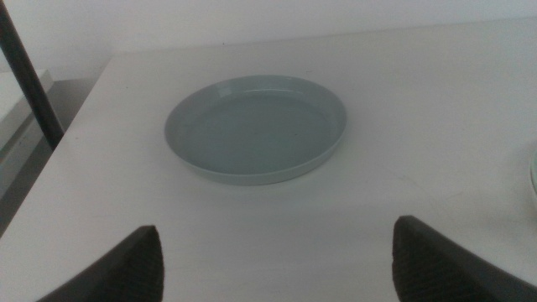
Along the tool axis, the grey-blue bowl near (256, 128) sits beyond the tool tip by 288 mm.
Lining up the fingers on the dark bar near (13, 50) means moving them 249 mm to the left and 31 mm up.
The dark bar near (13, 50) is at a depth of 368 mm.
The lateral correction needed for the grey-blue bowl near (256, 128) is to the left.
